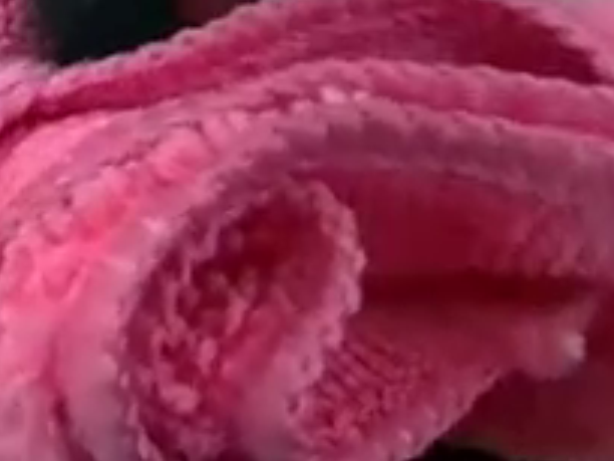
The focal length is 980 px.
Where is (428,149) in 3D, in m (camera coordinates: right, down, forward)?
(0.009, -0.006, 0.074)

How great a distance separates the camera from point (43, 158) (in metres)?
0.08

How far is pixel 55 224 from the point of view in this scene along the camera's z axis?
72 mm

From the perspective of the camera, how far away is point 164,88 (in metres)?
0.08

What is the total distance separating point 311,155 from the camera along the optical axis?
0.07 meters

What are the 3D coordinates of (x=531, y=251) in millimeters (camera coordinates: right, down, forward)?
(17, 2, 79)

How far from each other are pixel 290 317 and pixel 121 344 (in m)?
0.01

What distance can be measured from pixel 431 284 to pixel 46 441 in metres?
0.03

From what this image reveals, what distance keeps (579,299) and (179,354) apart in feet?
0.11

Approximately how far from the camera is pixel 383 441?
0.07 metres

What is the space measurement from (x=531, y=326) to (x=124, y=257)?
3.3 cm

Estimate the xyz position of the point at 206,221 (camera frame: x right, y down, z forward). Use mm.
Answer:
(-8, -1, 71)

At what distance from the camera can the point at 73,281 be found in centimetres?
7.1

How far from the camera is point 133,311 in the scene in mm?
69

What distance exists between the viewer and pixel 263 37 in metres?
0.08

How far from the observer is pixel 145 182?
0.238 ft
